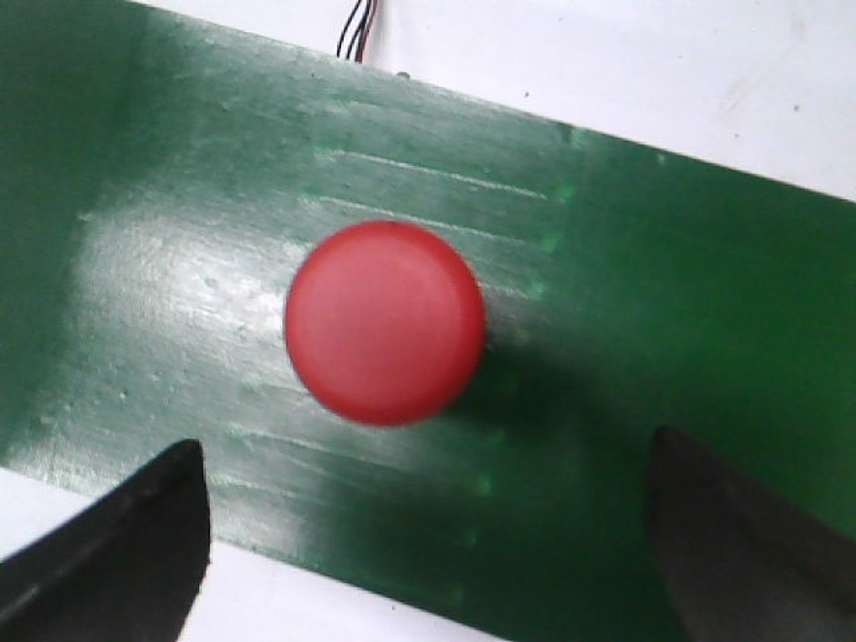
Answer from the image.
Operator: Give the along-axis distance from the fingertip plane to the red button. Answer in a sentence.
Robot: The red button is 0.5 cm ahead.
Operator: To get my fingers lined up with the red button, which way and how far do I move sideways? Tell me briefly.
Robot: Should be 1.0 cm to the left.
